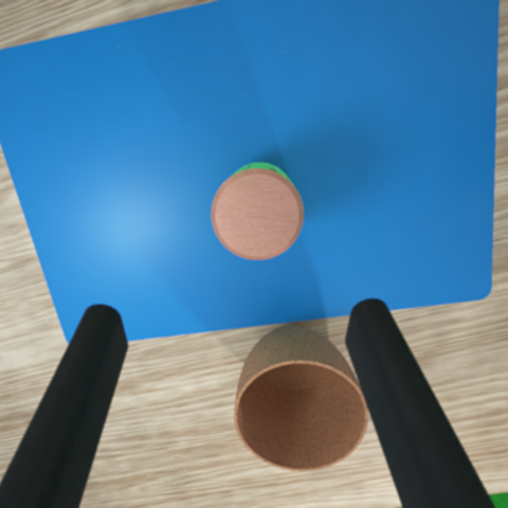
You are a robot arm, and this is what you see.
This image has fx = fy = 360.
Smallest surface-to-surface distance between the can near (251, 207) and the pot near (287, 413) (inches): 3.9 inches
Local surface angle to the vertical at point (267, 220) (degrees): 90 degrees
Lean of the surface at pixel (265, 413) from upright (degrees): 11 degrees
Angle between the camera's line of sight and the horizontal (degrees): 73 degrees
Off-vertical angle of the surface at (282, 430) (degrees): 7 degrees
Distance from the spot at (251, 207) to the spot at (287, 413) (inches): 10.7 inches
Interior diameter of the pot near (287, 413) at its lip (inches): 4.8 inches
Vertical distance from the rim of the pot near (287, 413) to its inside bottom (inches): 3.9 inches
